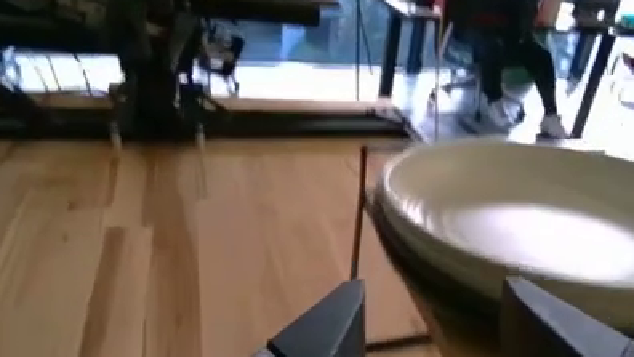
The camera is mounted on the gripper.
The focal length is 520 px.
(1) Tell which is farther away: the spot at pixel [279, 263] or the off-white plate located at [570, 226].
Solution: the spot at pixel [279, 263]
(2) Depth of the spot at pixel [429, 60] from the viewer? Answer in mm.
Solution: 4080 millimeters
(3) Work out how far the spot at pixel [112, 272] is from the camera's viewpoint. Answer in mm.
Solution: 503 millimeters
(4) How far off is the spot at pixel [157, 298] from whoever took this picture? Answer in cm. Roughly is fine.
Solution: 47 centimeters
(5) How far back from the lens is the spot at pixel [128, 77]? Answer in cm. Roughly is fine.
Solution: 76 centimeters
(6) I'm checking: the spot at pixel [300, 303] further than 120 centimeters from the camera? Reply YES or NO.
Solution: NO
